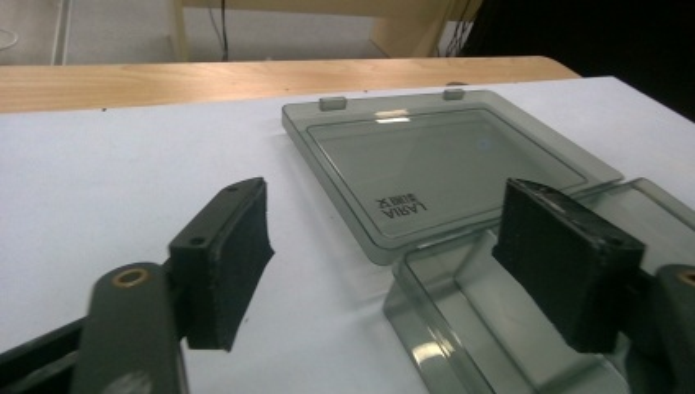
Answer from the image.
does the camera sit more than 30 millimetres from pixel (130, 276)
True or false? true
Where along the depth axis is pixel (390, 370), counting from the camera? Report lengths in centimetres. 15.0
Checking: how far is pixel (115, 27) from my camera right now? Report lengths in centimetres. 174.4
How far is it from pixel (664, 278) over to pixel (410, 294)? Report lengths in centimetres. 8.6
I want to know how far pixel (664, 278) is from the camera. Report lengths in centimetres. 6.3
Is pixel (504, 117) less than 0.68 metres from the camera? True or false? true
